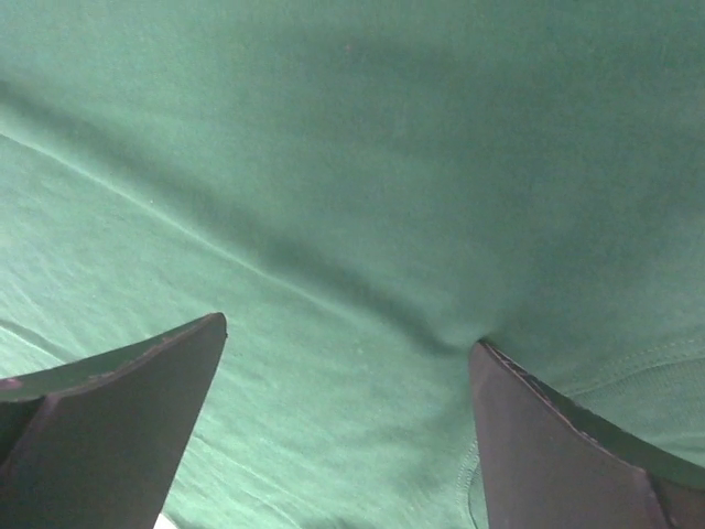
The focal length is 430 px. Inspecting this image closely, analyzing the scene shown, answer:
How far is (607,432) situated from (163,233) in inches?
6.79

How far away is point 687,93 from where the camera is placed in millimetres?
92

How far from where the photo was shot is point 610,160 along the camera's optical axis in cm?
10.4

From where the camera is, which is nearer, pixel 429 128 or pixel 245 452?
pixel 429 128

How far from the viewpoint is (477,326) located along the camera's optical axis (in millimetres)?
144

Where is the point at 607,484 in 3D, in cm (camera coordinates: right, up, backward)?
(4.1, -3.4, -6.8)

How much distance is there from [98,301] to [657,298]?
252 millimetres

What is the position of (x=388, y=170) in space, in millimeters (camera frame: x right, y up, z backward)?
(10, 30, -129)

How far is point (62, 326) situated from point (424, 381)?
23.4 cm

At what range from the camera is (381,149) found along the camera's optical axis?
126 millimetres

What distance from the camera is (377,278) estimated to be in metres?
0.151

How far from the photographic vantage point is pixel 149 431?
0.095 metres

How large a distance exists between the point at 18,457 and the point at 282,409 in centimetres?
16.2

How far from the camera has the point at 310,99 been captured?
12.8cm

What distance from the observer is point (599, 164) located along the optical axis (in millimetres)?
106

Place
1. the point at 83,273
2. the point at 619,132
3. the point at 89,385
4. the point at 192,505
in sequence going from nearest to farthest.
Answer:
the point at 89,385 < the point at 619,132 < the point at 83,273 < the point at 192,505

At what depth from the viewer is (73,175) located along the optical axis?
189mm

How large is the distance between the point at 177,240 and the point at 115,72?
0.067 metres

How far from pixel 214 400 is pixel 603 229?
0.681 ft

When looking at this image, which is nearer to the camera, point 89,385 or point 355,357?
point 89,385

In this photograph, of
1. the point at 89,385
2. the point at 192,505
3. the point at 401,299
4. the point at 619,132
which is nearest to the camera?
the point at 89,385

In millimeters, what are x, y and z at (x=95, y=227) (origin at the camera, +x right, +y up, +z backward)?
(-122, 20, -202)

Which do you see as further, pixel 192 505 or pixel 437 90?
pixel 192 505
